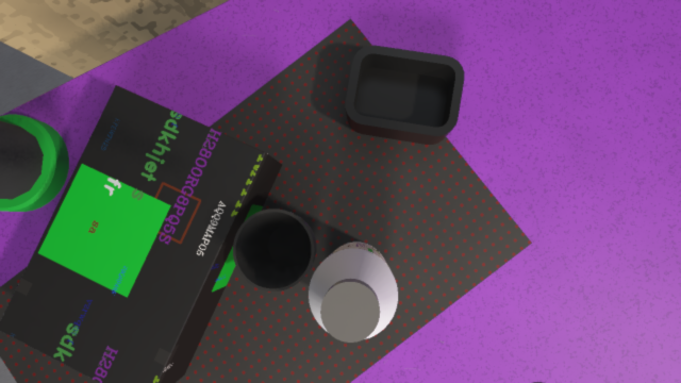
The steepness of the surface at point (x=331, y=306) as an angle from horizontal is 0 degrees.
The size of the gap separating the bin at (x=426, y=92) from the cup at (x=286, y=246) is 9 centimeters.
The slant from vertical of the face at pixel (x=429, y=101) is 90 degrees.
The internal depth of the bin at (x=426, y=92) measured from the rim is 3 centimeters.
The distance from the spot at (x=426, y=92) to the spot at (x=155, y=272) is 27 centimeters.
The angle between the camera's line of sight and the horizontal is 85 degrees.
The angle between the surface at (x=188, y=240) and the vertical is 90 degrees.
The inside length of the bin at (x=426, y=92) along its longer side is 8 centimeters.
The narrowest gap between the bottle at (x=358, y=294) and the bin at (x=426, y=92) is 10 centimeters.
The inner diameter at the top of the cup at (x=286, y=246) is 6 centimeters.
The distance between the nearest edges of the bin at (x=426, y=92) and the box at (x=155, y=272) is 7 centimeters.
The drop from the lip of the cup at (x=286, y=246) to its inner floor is 7 centimeters.
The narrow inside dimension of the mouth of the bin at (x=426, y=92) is 5 centimeters.
